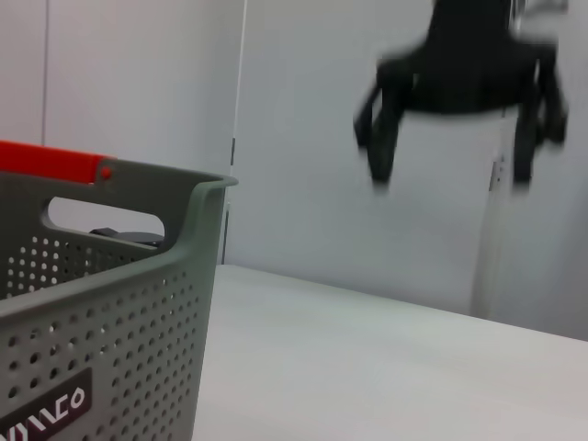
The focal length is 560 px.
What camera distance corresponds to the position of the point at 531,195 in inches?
30.58

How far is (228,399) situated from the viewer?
47.3 cm

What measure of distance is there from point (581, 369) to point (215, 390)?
0.41 m

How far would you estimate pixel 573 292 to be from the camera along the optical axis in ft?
2.56

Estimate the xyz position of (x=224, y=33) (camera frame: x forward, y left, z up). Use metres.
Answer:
(0.841, 0.094, 0.285)

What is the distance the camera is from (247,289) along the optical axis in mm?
780

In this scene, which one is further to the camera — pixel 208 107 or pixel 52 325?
pixel 208 107

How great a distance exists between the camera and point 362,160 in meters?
0.83

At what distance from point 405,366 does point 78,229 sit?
38.8cm

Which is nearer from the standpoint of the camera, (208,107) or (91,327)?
(91,327)

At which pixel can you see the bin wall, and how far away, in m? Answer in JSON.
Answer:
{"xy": [111, 277], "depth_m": 0.249}

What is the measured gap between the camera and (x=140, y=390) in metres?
0.30

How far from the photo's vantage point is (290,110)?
859 mm

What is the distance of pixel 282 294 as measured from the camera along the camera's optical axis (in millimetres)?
778

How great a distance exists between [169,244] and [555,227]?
1.908ft

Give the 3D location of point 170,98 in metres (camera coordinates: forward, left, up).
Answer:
(0.735, 0.154, 0.165)

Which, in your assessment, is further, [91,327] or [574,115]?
[574,115]

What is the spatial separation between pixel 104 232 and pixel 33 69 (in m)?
0.17
